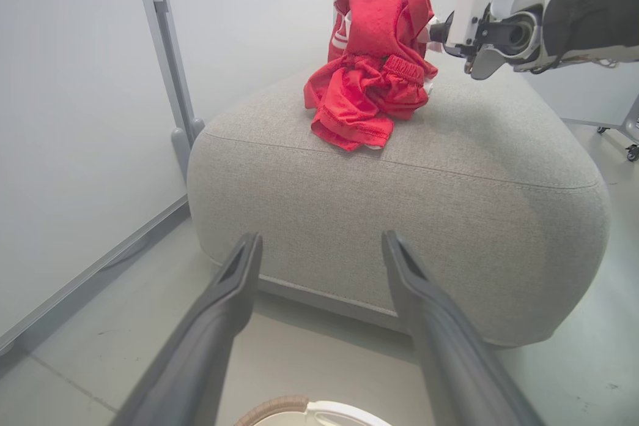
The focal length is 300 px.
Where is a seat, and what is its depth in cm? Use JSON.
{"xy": [395, 199], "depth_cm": 34.3}
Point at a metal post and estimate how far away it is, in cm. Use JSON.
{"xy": [170, 65], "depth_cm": 65.2}
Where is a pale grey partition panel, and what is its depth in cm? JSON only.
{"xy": [27, 169], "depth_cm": 43.0}
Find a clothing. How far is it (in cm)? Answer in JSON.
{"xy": [363, 89], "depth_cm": 34.4}
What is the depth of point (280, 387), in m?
0.467
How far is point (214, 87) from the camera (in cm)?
79.8
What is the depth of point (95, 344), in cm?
51.6
